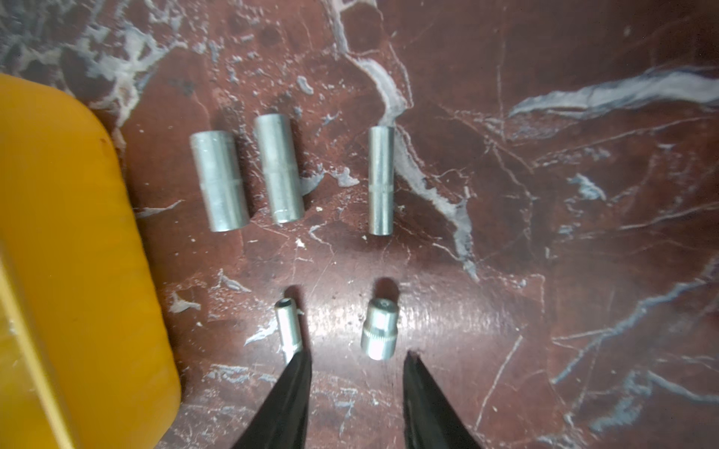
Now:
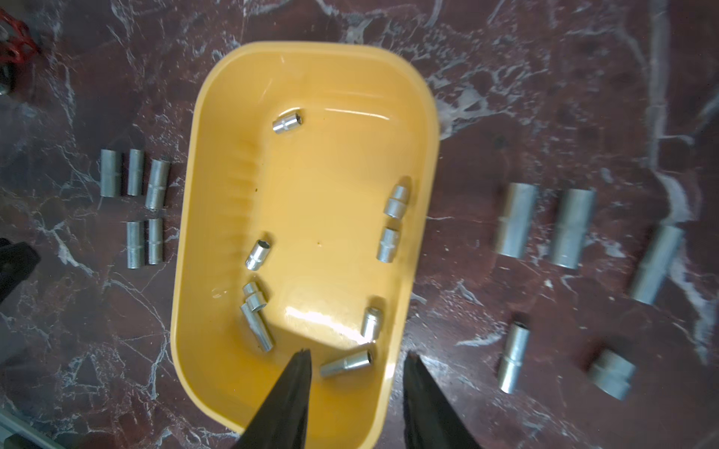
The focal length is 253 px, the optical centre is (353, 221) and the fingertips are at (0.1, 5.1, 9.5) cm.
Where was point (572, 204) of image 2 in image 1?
[263, 139]
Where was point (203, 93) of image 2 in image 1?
out of view
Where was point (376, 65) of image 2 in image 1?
out of view
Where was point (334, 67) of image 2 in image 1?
out of view
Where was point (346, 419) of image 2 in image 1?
out of view
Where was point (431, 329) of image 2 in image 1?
[217, 334]
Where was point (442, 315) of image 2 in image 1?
[220, 315]
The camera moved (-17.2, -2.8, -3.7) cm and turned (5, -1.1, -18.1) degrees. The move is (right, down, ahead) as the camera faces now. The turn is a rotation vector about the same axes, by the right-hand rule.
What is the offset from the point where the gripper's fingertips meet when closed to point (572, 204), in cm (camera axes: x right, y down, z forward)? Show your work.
Same point in image 1: (263, 139)
Lens distortion: small
With the camera's turn undone = (263, 139) rotated by (-5, 1.1, 18.1) degrees = (296, 141)
Parallax in x = 296 - 572 = -276 px
Pixels from centre = 296 - 353 = -57 px
Depth = (focal length * move right - pixels from centre * move ahead) / parallax = (253 * (-17.2) - (-57) * (-3.7)) / (-276) = (-4351.6 - 210.9) / (-276) = -4562.5 / (-276) = 16.5 cm
Right of the camera = (x - centre x) * depth / focal length = (572 - 353) * 16.5 / 253 = 14.3 cm
Down from the camera = (y - centre y) * depth / focal length = (204 - 221) * 16.5 / 253 = -1.1 cm
Offset = (right, down, depth) - fingertips = (14.3, -1.1, 16.5) - (0.1, 5.1, 9.5) = (14.2, -6.2, 7.0) cm
Is that point where the fingertips would close? no
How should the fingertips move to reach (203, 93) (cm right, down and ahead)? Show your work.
Same point in image 1: out of view, so can't triangulate
Depth by eye ≈ 17.0 cm
Right of the camera ≈ -10.2 cm
Down from the camera ≈ -8.0 cm
Offset = (right, down, depth) - fingertips = (-10.2, -8.0, 17.0) - (0.1, 5.1, 9.5) = (-10.3, -13.1, 7.5) cm
Is that point where the fingertips would close? no
